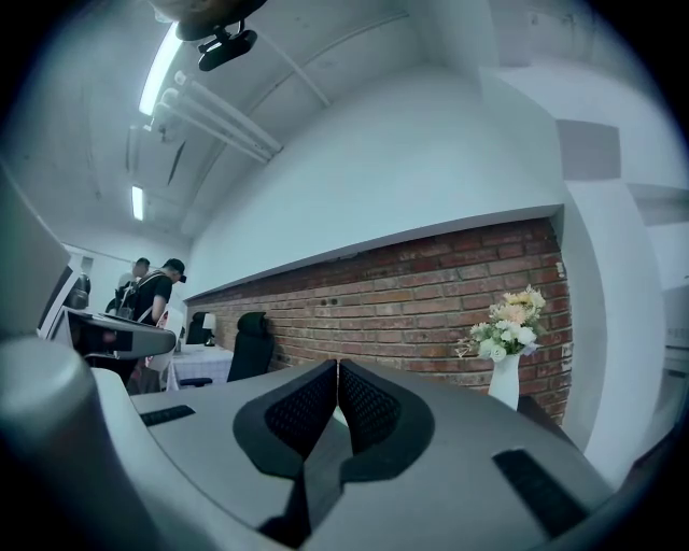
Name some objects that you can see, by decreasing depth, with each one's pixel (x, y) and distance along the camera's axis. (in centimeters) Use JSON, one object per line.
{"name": "black office chair", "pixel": [197, 335], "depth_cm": 165.7}
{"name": "black office chair", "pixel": [253, 350], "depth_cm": 96.3}

